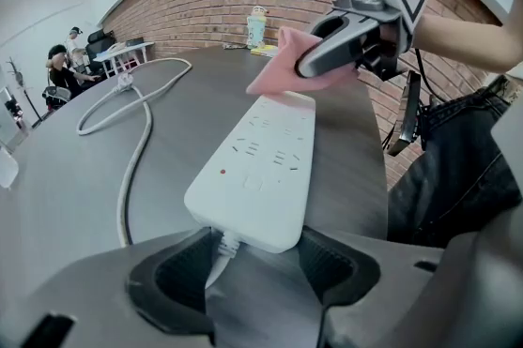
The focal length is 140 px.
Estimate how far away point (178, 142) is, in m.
0.166
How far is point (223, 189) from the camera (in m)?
0.101
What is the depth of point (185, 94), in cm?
24.9
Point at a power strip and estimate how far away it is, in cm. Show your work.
Position in the image: (257, 160)
Edge pixels: (218, 146), (309, 183)
Size in pixels = √((309 − 218)² + (183 − 146)²) = 98 px
Actual size ≈ 8.5 cm
Distance = focal length × actual size ÷ size in pixels = 140 × 8.5 ÷ 98 = 12.1 cm
